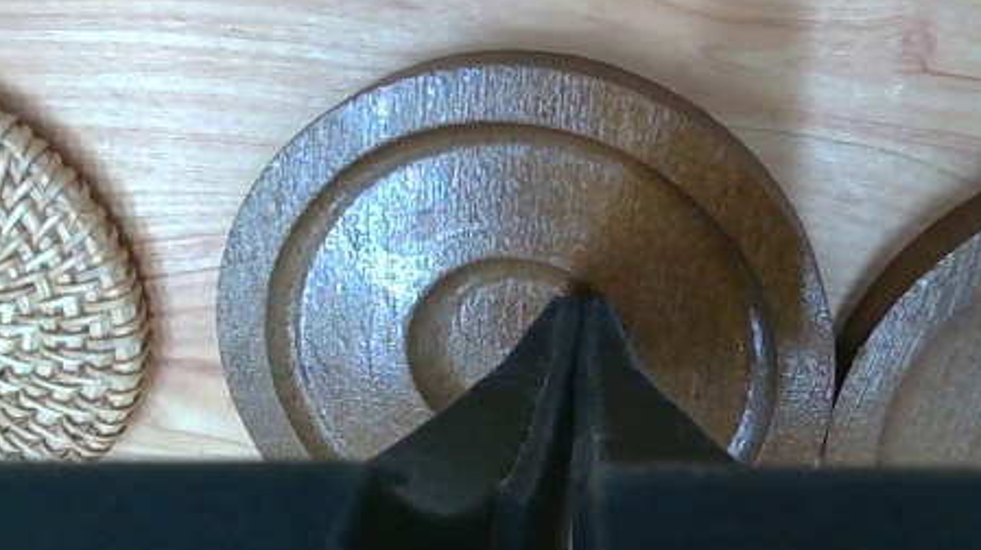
Lateral shift needed to align the end effector with the tan woven coaster at <33, 291>? 4.1 inches left, approximately.
How far apart are the jaw tips and the dark brown coaster at <488, 184>? Distance is 1.2 inches.
